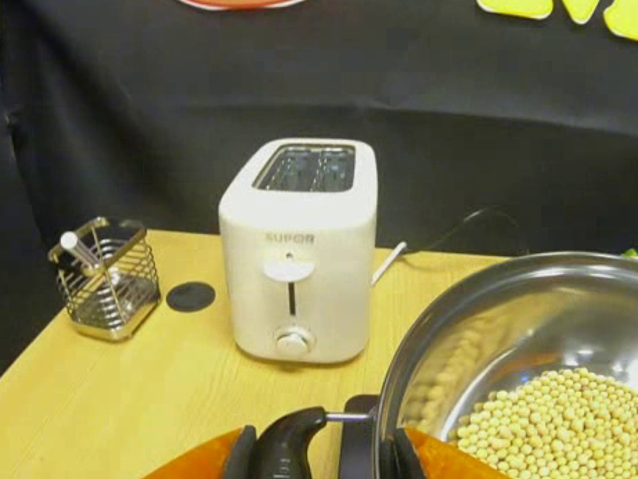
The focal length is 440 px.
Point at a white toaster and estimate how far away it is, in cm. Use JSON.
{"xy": [302, 194], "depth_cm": 31.1}
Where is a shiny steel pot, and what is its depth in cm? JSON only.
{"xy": [615, 316], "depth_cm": 22.6}
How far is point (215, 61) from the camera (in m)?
0.492
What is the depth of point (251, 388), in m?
0.330
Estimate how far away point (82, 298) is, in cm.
35.1
